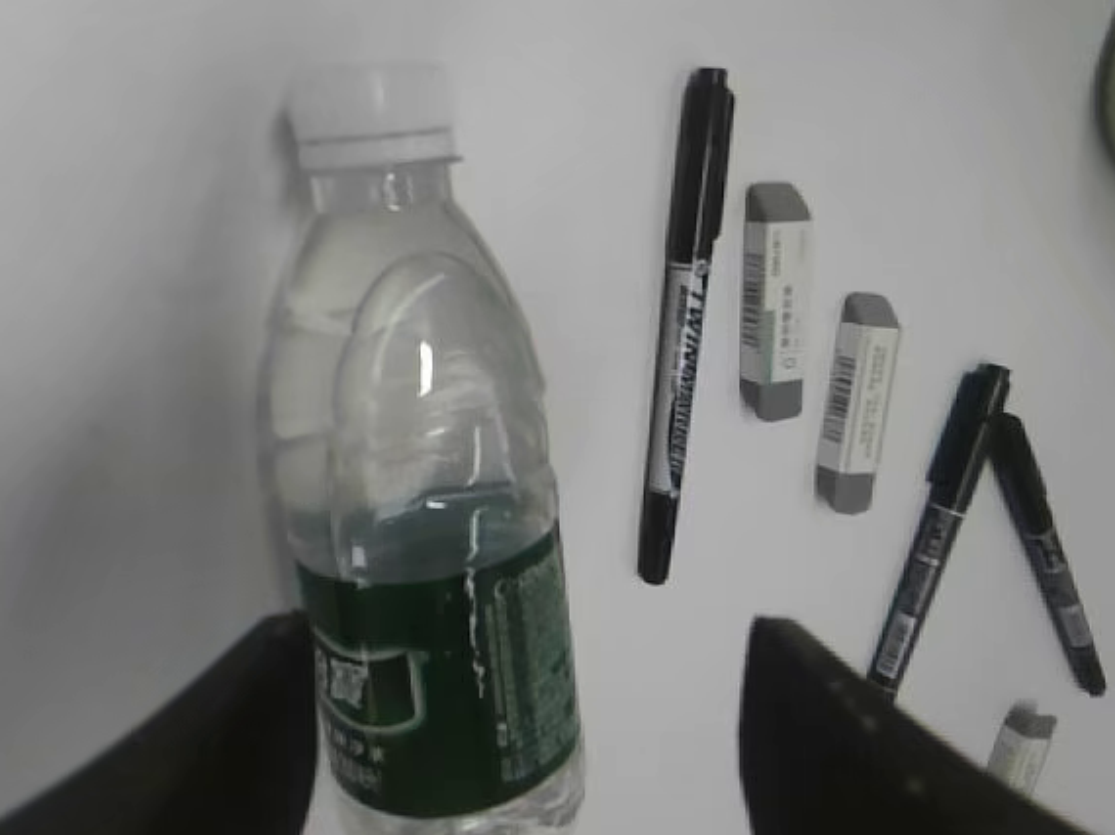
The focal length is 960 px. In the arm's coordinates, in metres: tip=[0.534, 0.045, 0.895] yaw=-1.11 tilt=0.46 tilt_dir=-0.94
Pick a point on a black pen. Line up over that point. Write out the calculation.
Black pen: pixel (699, 178)
Where the gripper would land: (337, 480)
Gap right in the image ≈ 0.108 m
Gap up in the image ≈ 0.056 m
Image right, in the arm's axes = (cos(yaw), sin(yaw)) = (cos(-1.11), sin(-1.11)) = (0.445, -0.896)
Image up, in the arm's axes = (-sin(yaw), cos(yaw)) = (0.896, 0.445)
Move = gap right · image right + gap up · image up = 0.108 · (0.445, -0.896) + 0.056 · (0.896, 0.445) = (0.098, -0.072) m
New position = tip + move = (0.534, 0.045) + (0.098, -0.072) = (0.632, -0.027) m
Distance to move = √(0.098² + (-0.072)²) = 0.122 m
Lined up already (within 0.02 m)? 0.122 ≥ 0.02, so no
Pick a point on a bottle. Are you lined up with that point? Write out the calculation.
Bottle: pixel (409, 444)
Where the gripper would land: (337, 480)
Gap right in the image ≈ 0.013 m
Gap up in the image ≈ 0.008 m
Image right, in the arm's axes = (cos(yaw), sin(yaw)) = (cos(-1.11), sin(-1.11)) = (0.445, -0.896)
Image up, in the arm's axes = (-sin(yaw), cos(yaw)) = (0.896, 0.445)
Move = gap right · image right + gap up · image up = 0.013 · (0.445, -0.896) + 0.008 · (0.896, 0.445) = (0.013, -0.008) m
New position = tip + move = (0.534, 0.045) + (0.013, -0.008) = (0.547, 0.037) m
Distance to move = √(0.013² + (-0.008)²) = 0.015 m
Lined up (within 0.02 m)? 0.015 < 0.02, so yes
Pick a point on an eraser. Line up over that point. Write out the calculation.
Eraser: pixel (773, 257)
Where the gripper would land: (337, 480)
Gap right in the image ≈ 0.131 m
Gap up in the image ≈ 0.035 m
Image right, in the arm's axes = (cos(yaw), sin(yaw)) = (cos(-1.11), sin(-1.11)) = (0.445, -0.896)
Image up, in the arm's axes = (-sin(yaw), cos(yaw)) = (0.896, 0.445)
Move = gap right · image right + gap up · image up = 0.131 · (0.445, -0.896) + 0.035 · (0.896, 0.445) = (0.090, -0.102) m
New position = tip + move = (0.534, 0.045) + (0.090, -0.102) = (0.624, -0.057) m
Distance to move = √(0.090² + (-0.102)²) = 0.136 m
Lined up already (within 0.02 m)? 0.136 ≥ 0.02, so no
